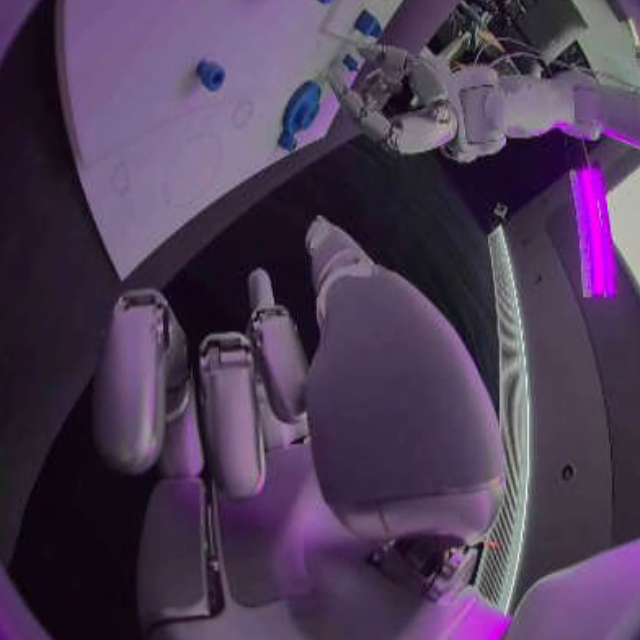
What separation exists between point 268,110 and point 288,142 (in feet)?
0.209

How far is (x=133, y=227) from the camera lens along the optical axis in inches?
5.35

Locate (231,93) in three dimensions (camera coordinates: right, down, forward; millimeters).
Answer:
(-72, -145, 132)

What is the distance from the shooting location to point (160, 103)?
0.087 m

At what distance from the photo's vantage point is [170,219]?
0.578ft

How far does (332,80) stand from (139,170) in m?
0.245

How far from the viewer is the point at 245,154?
214mm

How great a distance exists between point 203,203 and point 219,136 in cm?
7.0

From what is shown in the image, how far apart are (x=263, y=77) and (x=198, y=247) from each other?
0.651ft

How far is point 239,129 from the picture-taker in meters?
0.174

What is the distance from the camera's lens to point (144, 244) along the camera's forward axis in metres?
0.161

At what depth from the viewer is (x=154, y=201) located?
5.57 inches

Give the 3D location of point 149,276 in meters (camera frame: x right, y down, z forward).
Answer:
(-0.201, -0.039, 0.211)

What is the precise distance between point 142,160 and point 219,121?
0.072 m

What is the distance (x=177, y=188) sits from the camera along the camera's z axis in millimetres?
157

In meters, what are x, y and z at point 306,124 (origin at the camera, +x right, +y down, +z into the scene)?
(-0.019, -0.200, 0.239)

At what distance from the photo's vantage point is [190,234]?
250mm
